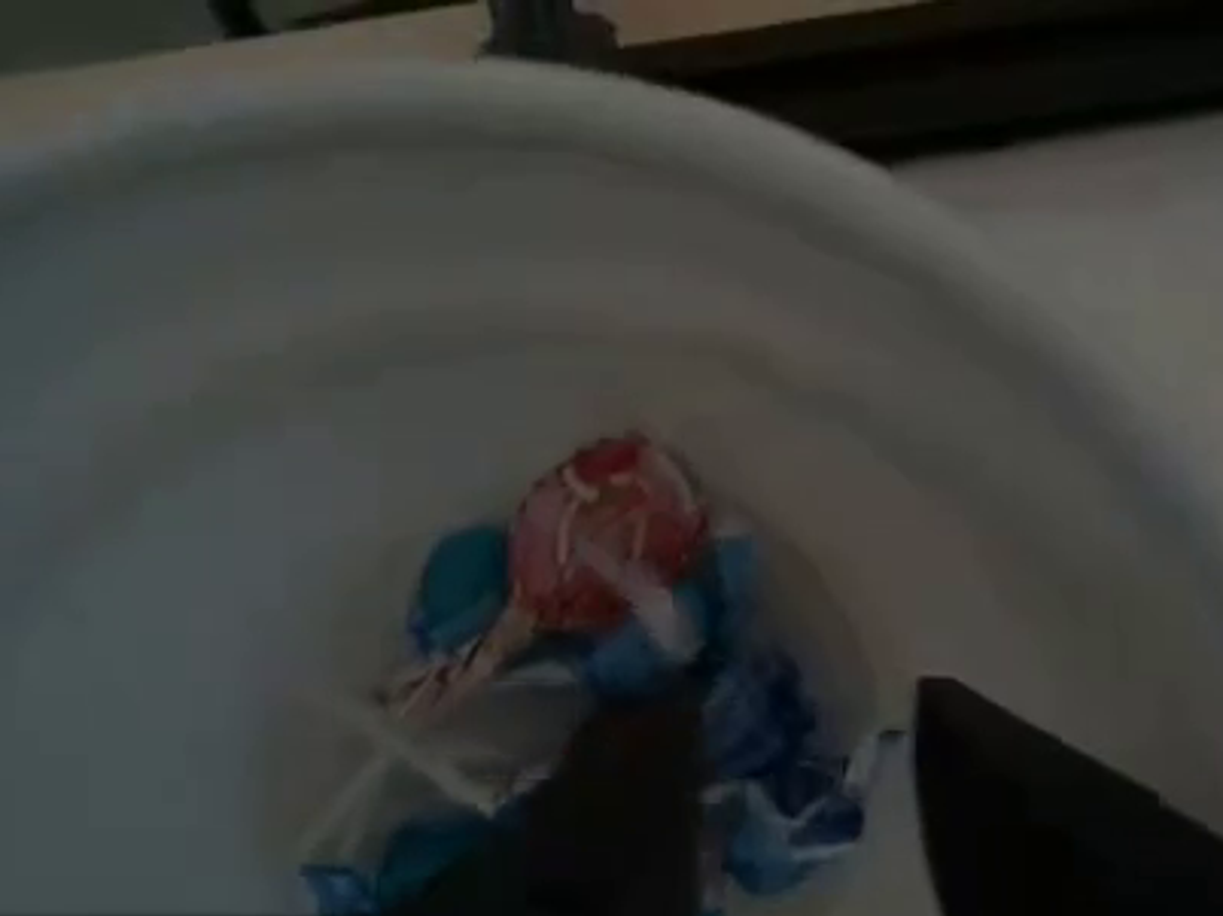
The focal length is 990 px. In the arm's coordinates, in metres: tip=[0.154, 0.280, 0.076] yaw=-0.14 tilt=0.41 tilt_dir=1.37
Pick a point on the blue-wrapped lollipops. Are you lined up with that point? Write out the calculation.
Blue-wrapped lollipops: at (737, 741)
Where the gripper would land: (780, 689)
Gap right in the picture ≈ -0.007 m
Gap up in the picture ≈ -0.008 m
Picture right, in the arm's axes = (cos(yaw), sin(yaw)) = (cos(-0.14), sin(-0.14)) = (0.990, -0.140)
Picture up, in the arm's axes = (-sin(yaw), cos(yaw)) = (0.140, 0.990)
Move = gap right × picture right + gap up × picture up = -0.007 × (0.990, -0.140) + (-0.008) × (0.140, 0.990) = (-0.008, -0.007) m
Target = tip + move = (0.154, 0.280) + (-0.008, -0.007) = (0.146, 0.273) m
Length of the move = √((-0.008)² + (-0.007)²) = 0.011 m
Lined up (within 0.02 m)? 0.011 < 0.02, so yes
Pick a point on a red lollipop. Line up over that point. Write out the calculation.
Red lollipop: at (606, 531)
Where the gripper would land: (780, 689)
Gap right in the picture ≈ -0.028 m
Gap up in the picture ≈ 0.025 m
Picture right, in the arm's axes = (cos(yaw), sin(yaw)) = (cos(-0.14), sin(-0.14)) = (0.990, -0.140)
Picture up, in the arm's axes = (-sin(yaw), cos(yaw)) = (0.140, 0.990)
Move = gap right × picture right + gap up × picture up = -0.028 × (0.990, -0.140) + 0.025 × (0.140, 0.990) = (-0.024, 0.029) m
Target = tip + move = (0.154, 0.280) + (-0.024, 0.029) = (0.130, 0.309) m
Length of the move = √((-0.024)² + 0.029²) = 0.038 m
Lined up to begin with (within 0.02 m)? 0.038 ≥ 0.02, so no
